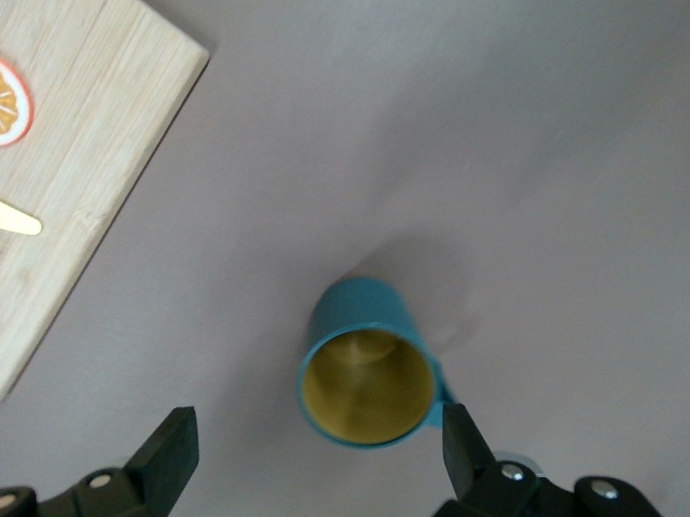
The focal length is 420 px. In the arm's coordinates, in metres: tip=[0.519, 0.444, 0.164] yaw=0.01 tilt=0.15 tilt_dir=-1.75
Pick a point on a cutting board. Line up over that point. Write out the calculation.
Cutting board: at (76, 162)
Going straight down, the gripper lands at: (331, 326)
Error right in the image: about -0.169 m
Error up in the image: about 0.095 m
Image right, in the arm's axes = (cos(yaw), sin(yaw)) = (cos(0.01), sin(0.01)) = (1.000, 0.010)
Image up, in the arm's axes = (-sin(yaw), cos(yaw)) = (-0.010, 1.000)
Move = error right * image right + error up * image up = -0.169 * (1.000, 0.010) + 0.095 * (-0.010, 1.000) = (-0.170, 0.093) m
New position = tip + move = (0.519, 0.444) + (-0.170, 0.093) = (0.349, 0.537) m
Distance to move = sqrt((-0.170)^2 + 0.093^2) = 0.194 m
Lined up already (within 0.02 m)? 0.194 >= 0.02, so no
